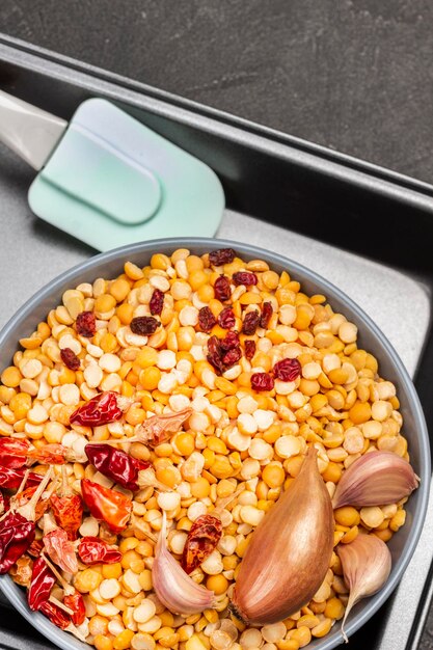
**How far is the mint green spatula head near (124, 184) from me, looking through this camera?**
Approx. 46.3 centimetres.

**How far is the point at (273, 93) from me, looking through this camera?**
Approx. 50.9 centimetres.

**How far is the point at (283, 491) from me, looking through this camera?**
Approx. 40.5 centimetres.

**How far is the point at (69, 428) from me, looking through this camera?**
Approx. 41.5 centimetres.

**How far is the point at (184, 339) from me, looking through this camera?**
Approx. 42.0 centimetres.

